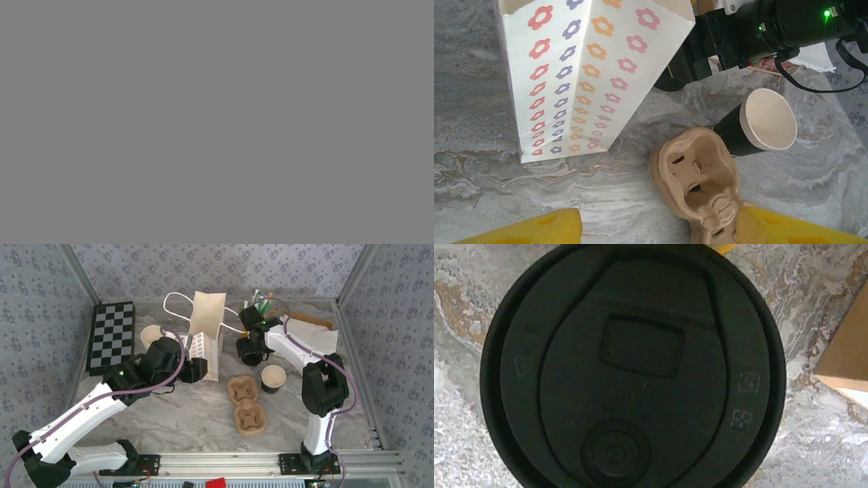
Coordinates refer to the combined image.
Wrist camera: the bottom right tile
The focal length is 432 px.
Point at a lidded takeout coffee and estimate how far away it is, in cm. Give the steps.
Position in the image: (633, 377)
Edges: (480, 379), (786, 379)
Size in pixels = 786 - 480 = 306 px
True size ≈ 8.4 cm
Distance from the camera = focal length · true size / size in pixels = 432 · 8.4 / 306 = 11.9 cm
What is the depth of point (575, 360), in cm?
11.2
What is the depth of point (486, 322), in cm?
17.8
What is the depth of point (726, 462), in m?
0.112
